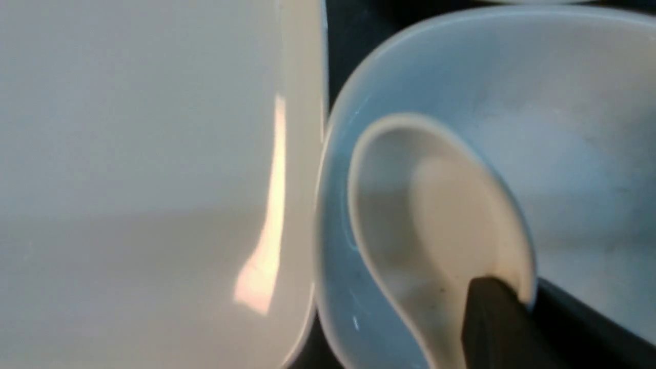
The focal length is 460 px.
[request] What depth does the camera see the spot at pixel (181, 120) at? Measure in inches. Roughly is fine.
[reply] The spot at pixel (181, 120) sits about 7 inches away.
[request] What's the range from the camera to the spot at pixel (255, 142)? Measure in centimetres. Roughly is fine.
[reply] The depth is 17 centimetres.
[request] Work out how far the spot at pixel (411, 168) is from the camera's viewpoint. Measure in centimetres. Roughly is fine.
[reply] Looks like 14 centimetres.
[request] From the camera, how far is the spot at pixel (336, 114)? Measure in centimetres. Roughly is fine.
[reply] Roughly 15 centimetres from the viewpoint.
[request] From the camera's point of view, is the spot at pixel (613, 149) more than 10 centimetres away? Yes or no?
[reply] yes
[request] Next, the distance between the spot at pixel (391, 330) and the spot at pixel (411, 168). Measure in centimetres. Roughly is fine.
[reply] About 6 centimetres.
